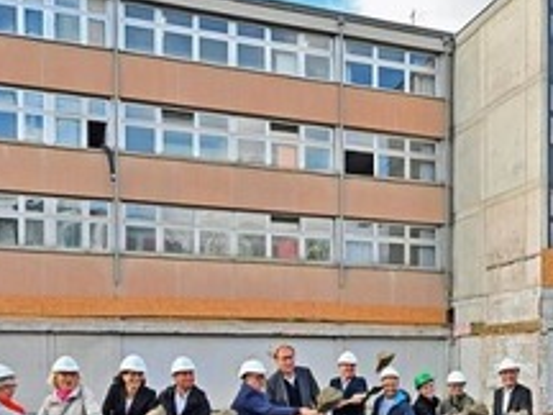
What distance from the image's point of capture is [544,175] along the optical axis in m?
15.7

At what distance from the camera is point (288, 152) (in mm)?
17547

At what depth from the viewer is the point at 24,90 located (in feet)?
51.8

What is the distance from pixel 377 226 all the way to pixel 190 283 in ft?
14.9

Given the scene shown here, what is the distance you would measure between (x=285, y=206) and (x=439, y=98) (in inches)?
189

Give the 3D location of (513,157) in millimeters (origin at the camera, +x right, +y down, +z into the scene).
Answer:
(4934, -1033, 16608)

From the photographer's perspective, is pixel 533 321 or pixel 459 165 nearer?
pixel 533 321

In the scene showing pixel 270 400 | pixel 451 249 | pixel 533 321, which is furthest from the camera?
pixel 451 249

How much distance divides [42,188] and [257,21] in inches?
229

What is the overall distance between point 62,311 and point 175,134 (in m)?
4.24

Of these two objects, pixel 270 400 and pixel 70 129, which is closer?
pixel 270 400

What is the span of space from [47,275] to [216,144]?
4361 millimetres

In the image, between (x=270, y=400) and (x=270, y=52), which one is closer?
(x=270, y=400)

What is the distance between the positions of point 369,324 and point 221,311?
11.1ft

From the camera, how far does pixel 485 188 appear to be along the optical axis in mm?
17440

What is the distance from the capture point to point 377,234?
18.1 metres

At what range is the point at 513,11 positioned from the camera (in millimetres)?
17109

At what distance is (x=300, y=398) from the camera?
25.4 feet

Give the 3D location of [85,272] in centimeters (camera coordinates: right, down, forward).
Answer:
(-368, 127, 1569)

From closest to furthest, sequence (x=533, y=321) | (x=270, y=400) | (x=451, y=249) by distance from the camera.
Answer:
(x=270, y=400)
(x=533, y=321)
(x=451, y=249)

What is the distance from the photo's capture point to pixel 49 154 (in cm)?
1574

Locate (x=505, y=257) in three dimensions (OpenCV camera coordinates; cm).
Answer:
(476, 104, 1649)

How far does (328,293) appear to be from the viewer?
57.0ft
